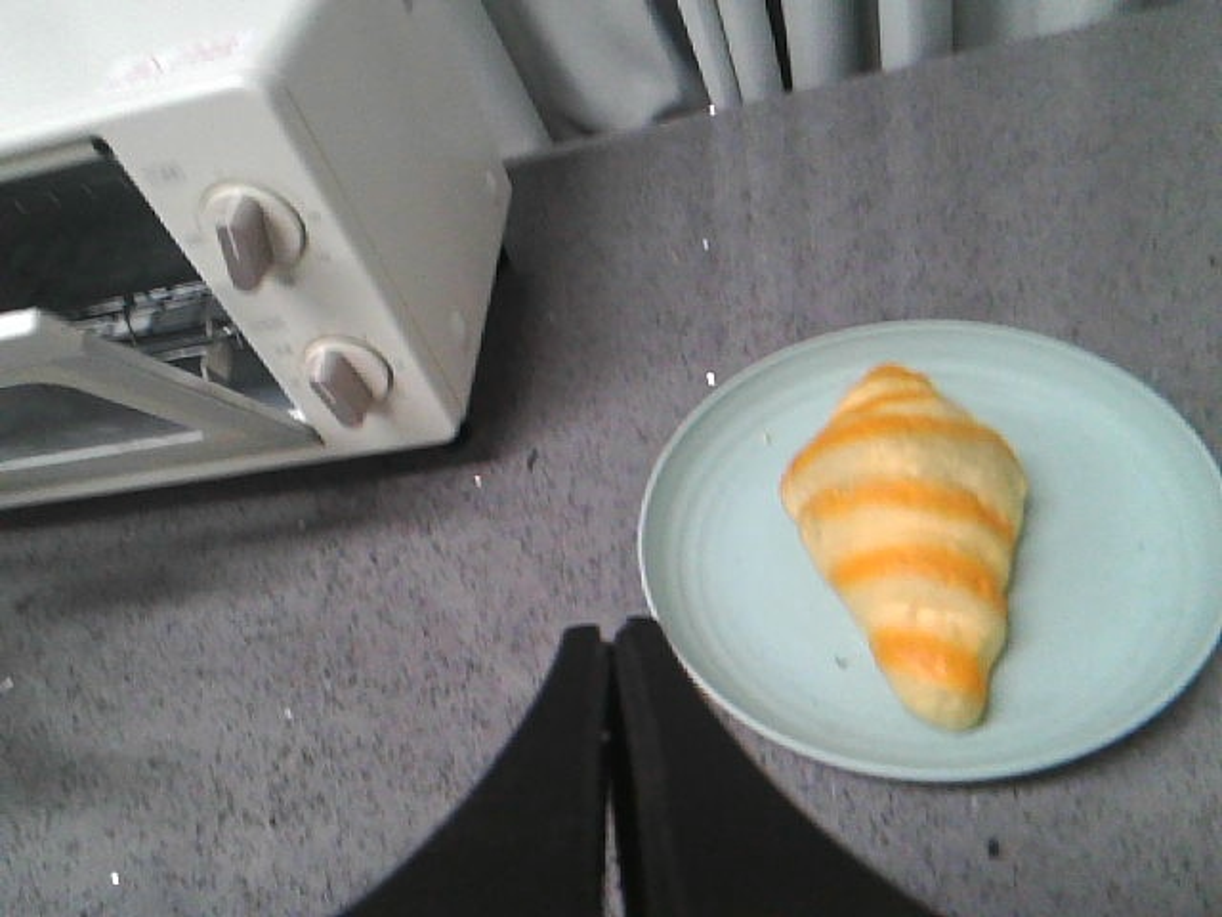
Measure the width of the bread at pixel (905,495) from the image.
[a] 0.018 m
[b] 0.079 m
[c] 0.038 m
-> [b] 0.079 m
